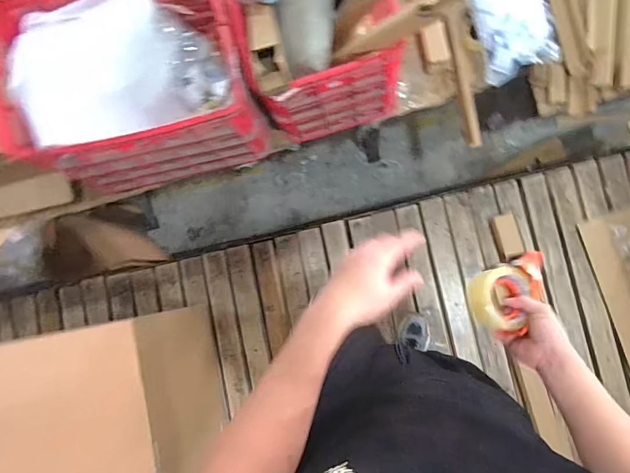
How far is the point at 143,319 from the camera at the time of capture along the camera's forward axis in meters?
1.259

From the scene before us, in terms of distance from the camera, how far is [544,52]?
1.164 m

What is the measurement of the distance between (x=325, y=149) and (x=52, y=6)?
4.161 ft

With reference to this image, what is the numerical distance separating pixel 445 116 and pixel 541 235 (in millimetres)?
874

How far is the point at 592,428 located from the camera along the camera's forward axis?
0.440 metres

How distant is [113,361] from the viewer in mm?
793

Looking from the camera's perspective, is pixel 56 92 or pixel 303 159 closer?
pixel 56 92

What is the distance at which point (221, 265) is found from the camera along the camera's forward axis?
62.01 inches

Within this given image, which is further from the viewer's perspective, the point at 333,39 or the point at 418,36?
the point at 418,36

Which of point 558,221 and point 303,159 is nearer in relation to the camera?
point 558,221

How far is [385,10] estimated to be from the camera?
99.5 centimetres

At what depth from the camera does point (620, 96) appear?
1195 mm

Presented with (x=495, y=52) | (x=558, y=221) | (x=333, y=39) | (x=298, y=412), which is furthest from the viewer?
(x=558, y=221)

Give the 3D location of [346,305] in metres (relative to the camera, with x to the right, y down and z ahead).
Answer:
(0.040, 0.085, 0.456)

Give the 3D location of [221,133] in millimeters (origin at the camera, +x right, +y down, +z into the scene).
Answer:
(-252, -283, 1099)

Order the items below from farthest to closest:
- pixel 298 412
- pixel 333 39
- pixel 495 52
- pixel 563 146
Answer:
pixel 563 146 > pixel 495 52 > pixel 333 39 > pixel 298 412

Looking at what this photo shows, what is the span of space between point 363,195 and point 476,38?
1039 mm

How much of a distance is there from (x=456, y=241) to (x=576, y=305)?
523 millimetres

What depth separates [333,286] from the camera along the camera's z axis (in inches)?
18.38

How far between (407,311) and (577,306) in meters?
0.660

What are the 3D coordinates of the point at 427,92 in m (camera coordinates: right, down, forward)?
(0.415, -0.522, 1.359)

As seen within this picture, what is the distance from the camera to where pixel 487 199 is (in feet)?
4.689

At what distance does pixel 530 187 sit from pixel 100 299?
1812mm
